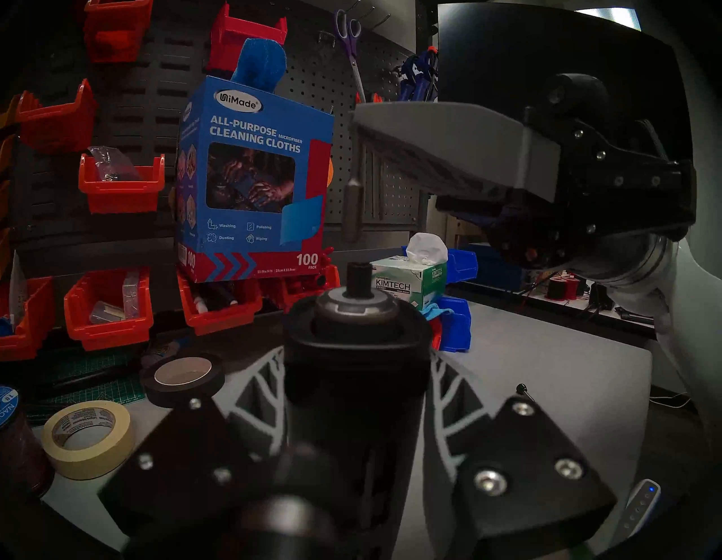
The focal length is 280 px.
| the point at (271, 297) rearward offset from the point at (206, 442) | 37.7 cm |
| lens-to-silver-ringed socket @ (359, 280) distance | 10.9 cm |
| the point at (212, 131) distance from lens | 27.9 cm |
